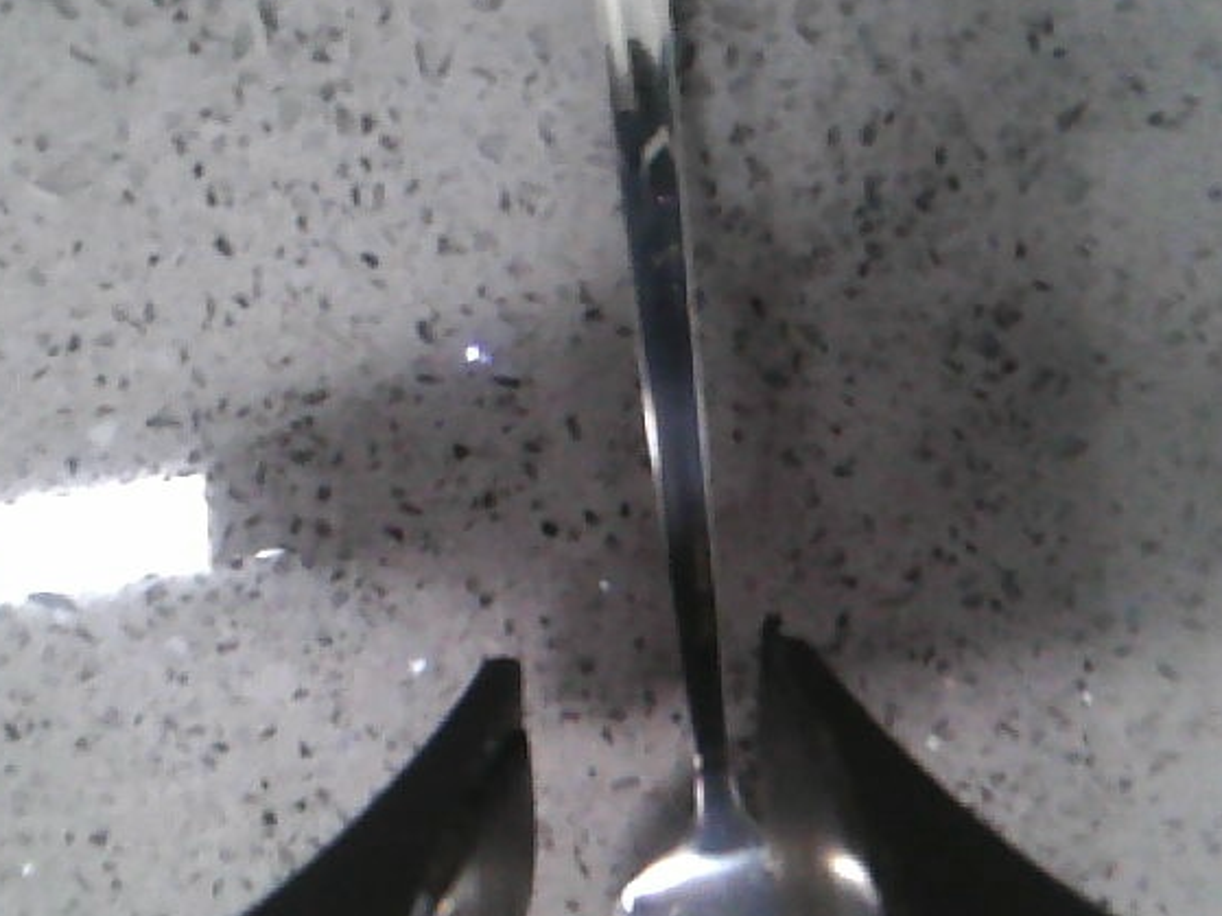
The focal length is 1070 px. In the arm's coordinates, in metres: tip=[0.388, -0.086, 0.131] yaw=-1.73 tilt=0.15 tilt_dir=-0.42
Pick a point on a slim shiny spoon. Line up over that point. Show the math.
Slim shiny spoon: at (676, 486)
Going straight down, the gripper lands at: (645, 644)
Offset right in the picture ~ 0.004 m
Offset up in the picture ~ 0.021 m
Picture right, in the arm's axes = (cos(yaw), sin(yaw)) = (cos(-1.73), sin(-1.73)) = (-0.159, -0.987)
Picture up, in the arm's axes = (-sin(yaw), cos(yaw)) = (0.987, -0.159)
Move = offset right * picture right + offset up * picture up = 0.004 * (-0.159, -0.987) + 0.021 * (0.987, -0.159) = (0.020, -0.007) m
New position = tip + move = (0.388, -0.086) + (0.020, -0.007) = (0.408, -0.093) m
Distance to move = sqrt(0.020**2 + (-0.007)**2) = 0.021 m
Lined up before the move (within 0.02 m)? 0.021 >= 0.02, so no
